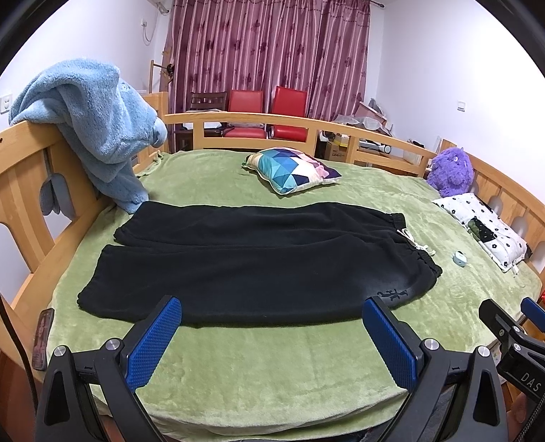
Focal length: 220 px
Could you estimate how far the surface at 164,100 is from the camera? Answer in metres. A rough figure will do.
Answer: Roughly 1.01 metres from the viewpoint.
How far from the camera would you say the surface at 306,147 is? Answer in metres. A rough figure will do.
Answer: 1.25 metres or so.
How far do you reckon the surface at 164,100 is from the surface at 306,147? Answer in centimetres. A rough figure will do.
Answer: Somewhere around 89 centimetres.
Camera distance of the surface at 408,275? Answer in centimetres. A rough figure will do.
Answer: The camera is 48 centimetres from the surface at 408,275.
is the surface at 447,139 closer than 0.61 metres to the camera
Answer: nope
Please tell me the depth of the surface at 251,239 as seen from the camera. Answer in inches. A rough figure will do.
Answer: Roughly 22 inches.
